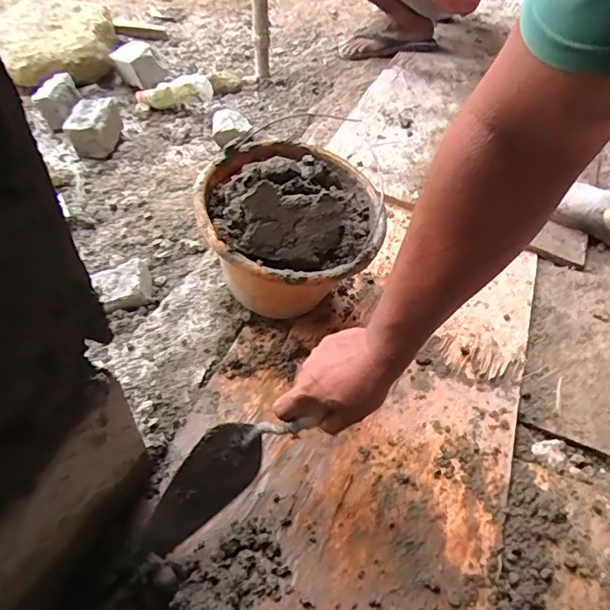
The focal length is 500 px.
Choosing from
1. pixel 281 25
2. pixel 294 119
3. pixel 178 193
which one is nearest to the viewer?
pixel 178 193

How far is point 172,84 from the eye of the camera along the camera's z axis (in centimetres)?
112.0

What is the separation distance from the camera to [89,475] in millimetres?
451

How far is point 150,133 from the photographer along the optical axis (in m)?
1.106

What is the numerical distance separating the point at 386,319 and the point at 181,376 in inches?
12.78

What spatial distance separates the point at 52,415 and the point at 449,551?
0.428 metres

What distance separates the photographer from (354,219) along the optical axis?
26.42 inches

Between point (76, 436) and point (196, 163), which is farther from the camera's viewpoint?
point (196, 163)

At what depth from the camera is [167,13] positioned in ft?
4.768

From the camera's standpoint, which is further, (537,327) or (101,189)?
(101,189)

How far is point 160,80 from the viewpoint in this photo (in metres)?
1.118

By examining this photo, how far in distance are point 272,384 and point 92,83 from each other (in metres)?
0.939

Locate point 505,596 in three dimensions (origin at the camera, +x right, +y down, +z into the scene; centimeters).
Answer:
(20.9, 30.4, 51.9)

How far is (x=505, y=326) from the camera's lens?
74.1cm

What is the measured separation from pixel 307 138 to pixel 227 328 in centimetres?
49.7

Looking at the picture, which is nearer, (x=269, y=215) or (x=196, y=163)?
(x=269, y=215)

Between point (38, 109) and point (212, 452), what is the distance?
92.8 cm

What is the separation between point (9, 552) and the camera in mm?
378

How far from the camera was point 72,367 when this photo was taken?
0.384m

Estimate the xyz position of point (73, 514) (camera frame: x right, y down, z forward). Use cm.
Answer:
(-20.9, 18.9, 44.8)

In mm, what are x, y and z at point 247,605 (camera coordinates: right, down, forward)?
(-56, 292, 484)

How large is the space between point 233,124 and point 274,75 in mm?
271

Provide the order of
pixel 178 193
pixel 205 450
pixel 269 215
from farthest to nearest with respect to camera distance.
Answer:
pixel 178 193 > pixel 269 215 > pixel 205 450
